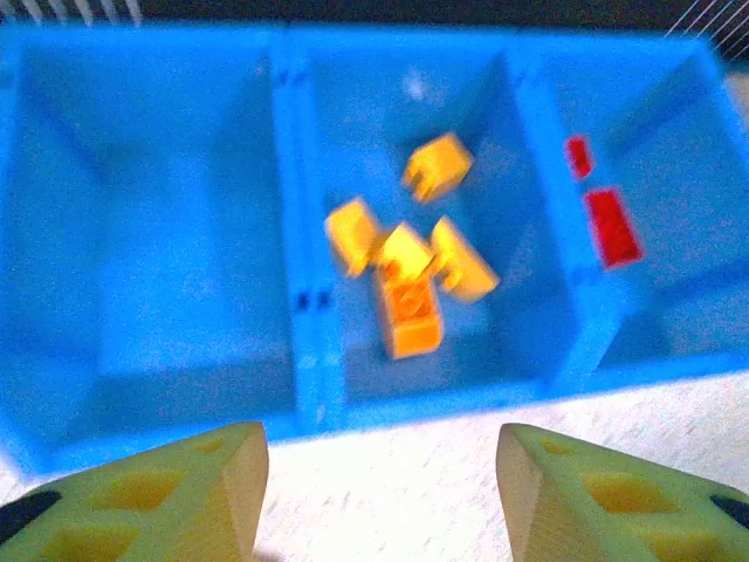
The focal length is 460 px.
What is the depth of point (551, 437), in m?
0.082
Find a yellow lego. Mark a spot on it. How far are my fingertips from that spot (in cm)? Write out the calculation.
Where the fingertips would meet: pixel (380, 447), depth ≈ 9.3 cm
Yellow lego: pixel (438, 166), depth ≈ 35.3 cm
Forward = object depth - fingertip depth = 35.3 - 9.3 = 26.0 cm
Right of the fingertips ≈ 4.8 cm
Down from the fingertips ≈ -12.2 cm
Straight-line distance = √(forward² + right² + down²) = √(26.0² + 4.8² + (-12.2)²) = 29.1 cm
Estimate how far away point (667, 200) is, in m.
0.362
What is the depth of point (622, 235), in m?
0.371
